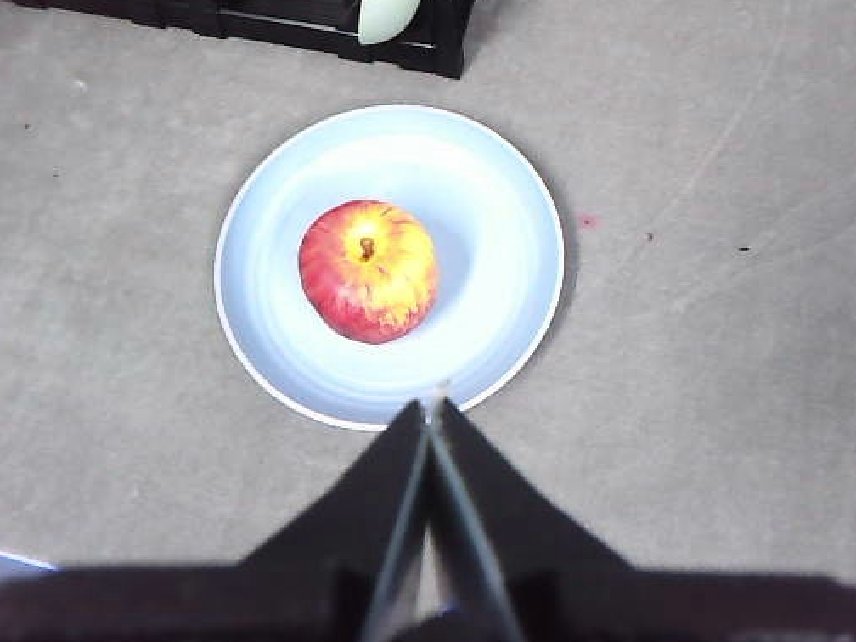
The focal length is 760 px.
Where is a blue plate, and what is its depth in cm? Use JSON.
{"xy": [428, 162], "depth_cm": 47.7}
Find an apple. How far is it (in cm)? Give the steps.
Position in the image: (369, 265)
Endpoints: (368, 201), (368, 342)
Size in the image = 342 - 201 = 141 px
Actual size: about 7.3 cm
Distance from the camera = focal length * actual size / size in the image = 760 * 7.3 / 141 = 39.3 cm
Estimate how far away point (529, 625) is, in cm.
6.5
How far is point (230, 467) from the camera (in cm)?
41.9
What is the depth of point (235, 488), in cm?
41.5
